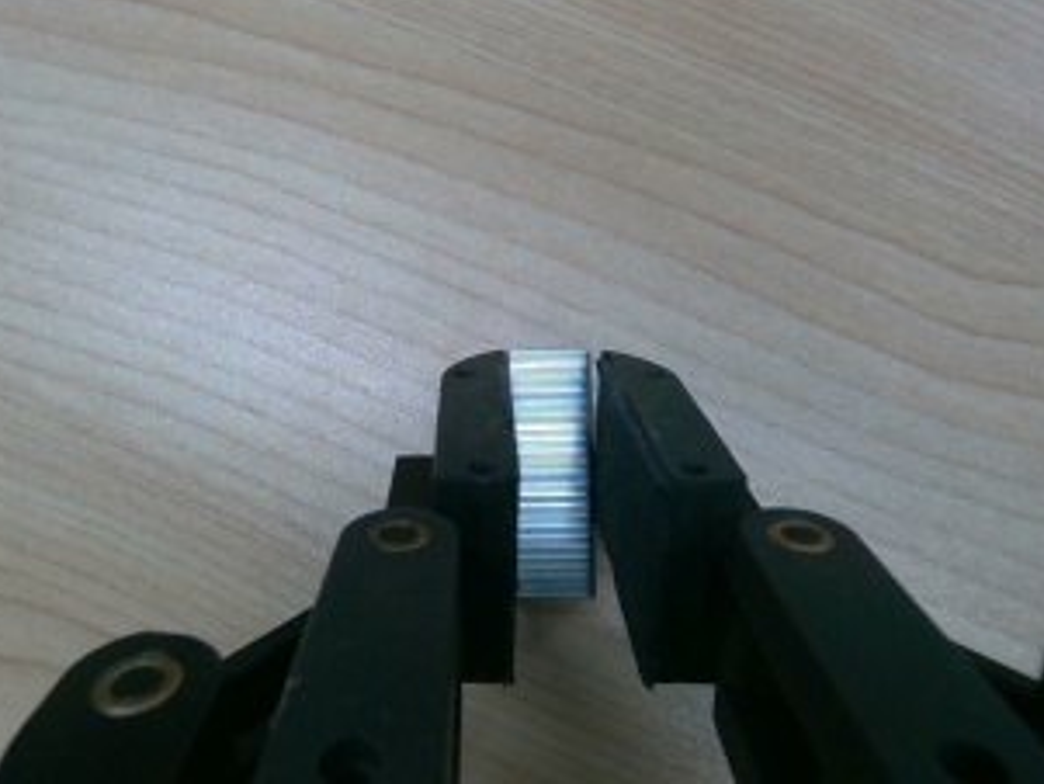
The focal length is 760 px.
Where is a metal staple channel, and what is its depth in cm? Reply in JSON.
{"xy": [546, 372], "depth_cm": 9.8}
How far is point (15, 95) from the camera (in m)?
0.138
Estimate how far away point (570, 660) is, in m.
0.110
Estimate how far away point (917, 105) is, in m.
0.134
